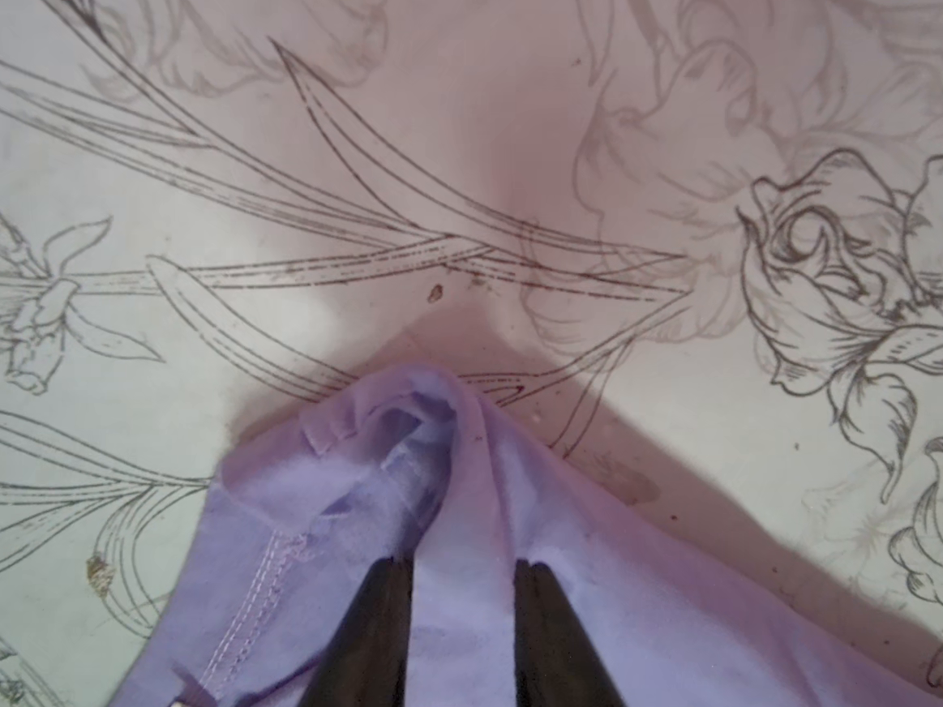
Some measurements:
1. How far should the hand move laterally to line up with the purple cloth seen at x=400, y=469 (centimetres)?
1.4 left
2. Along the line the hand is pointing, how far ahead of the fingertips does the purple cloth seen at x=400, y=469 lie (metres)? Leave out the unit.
0.026
